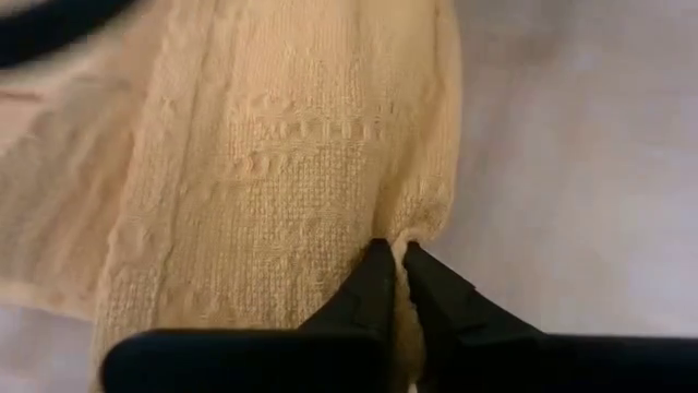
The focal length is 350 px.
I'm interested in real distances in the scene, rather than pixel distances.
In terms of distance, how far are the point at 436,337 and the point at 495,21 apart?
4.66 inches

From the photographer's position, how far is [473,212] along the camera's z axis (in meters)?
0.110

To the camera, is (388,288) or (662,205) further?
(662,205)

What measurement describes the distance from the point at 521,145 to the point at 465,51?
40 millimetres

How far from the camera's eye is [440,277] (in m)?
0.078

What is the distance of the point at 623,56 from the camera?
0.407 ft

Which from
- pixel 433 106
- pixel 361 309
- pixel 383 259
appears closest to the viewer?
pixel 361 309

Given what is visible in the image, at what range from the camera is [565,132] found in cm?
11.7

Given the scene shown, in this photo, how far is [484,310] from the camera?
6.4 centimetres

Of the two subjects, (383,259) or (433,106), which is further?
(433,106)

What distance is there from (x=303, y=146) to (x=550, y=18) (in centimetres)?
10.4

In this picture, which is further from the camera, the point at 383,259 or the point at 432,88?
the point at 432,88

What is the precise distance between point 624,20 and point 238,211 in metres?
0.153

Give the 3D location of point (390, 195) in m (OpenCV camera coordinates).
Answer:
(0.012, -0.001, 0.110)

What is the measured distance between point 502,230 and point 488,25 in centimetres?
7.7

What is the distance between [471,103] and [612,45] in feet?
0.189

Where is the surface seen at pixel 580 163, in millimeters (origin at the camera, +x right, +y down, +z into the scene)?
(74, -12, 113)

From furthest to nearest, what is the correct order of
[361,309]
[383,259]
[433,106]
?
[433,106] → [383,259] → [361,309]

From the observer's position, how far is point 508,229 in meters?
0.108

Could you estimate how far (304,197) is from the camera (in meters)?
0.106

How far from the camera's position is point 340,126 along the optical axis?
0.360 feet

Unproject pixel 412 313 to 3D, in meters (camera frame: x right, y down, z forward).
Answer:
(0.014, 0.026, 0.082)

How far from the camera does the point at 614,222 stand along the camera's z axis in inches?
4.24
